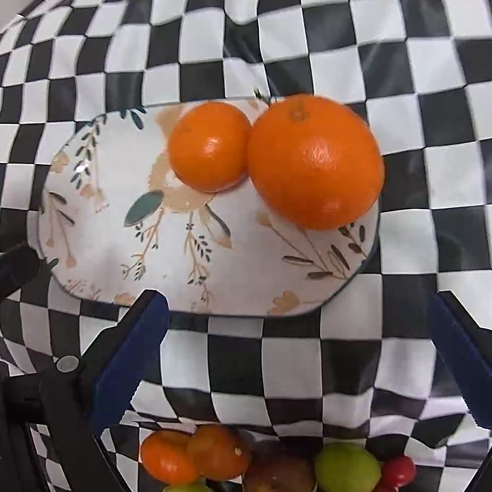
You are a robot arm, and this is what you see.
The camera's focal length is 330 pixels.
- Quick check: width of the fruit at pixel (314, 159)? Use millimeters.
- The fruit at pixel (314, 159): about 84 millimeters.
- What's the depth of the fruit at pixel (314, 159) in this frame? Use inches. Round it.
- 7 inches.
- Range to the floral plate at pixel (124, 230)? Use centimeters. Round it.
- Close to 24 centimeters.
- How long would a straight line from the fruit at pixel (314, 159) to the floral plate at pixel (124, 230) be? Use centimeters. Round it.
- The distance is about 17 centimeters.
